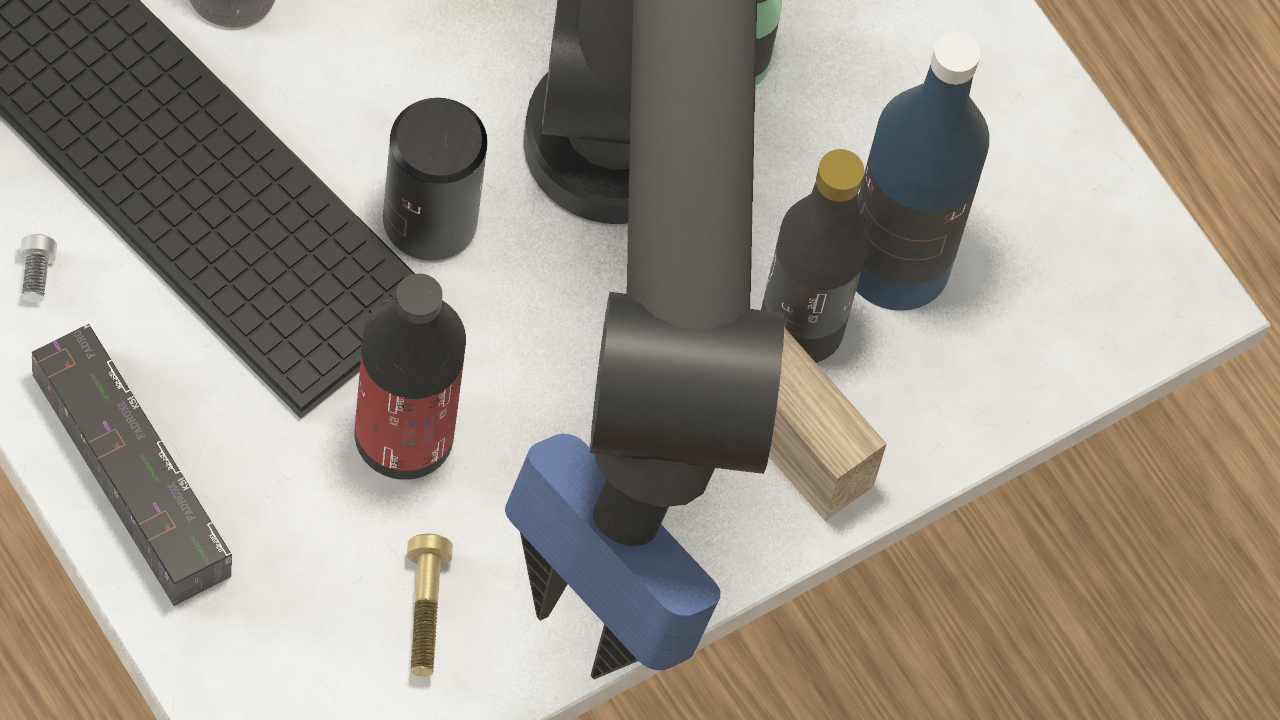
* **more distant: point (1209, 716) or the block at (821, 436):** point (1209, 716)
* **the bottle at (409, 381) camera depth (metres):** 3.4
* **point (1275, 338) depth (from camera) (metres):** 4.6
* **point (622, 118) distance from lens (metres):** 3.6
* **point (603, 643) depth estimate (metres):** 3.3
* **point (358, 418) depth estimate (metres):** 3.6
